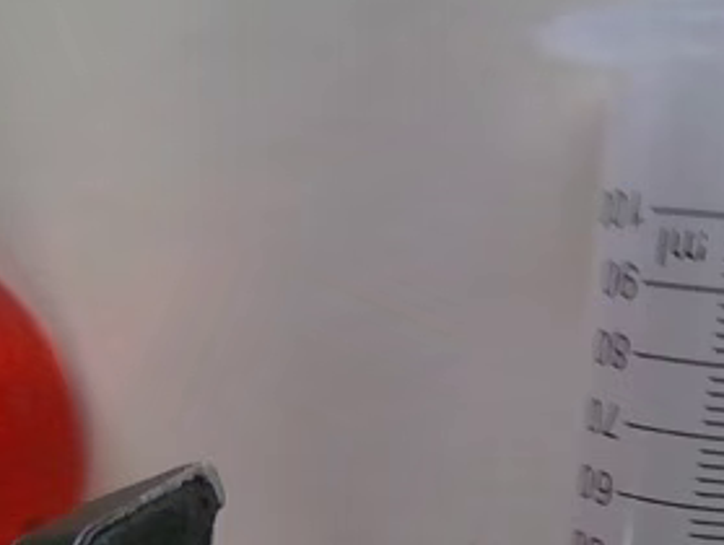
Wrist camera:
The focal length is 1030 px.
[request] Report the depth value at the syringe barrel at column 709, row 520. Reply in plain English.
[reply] It's roughly 11.8 centimetres from the lens.
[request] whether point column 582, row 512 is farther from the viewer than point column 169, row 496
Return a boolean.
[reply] True
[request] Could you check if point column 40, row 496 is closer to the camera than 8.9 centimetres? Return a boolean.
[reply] False
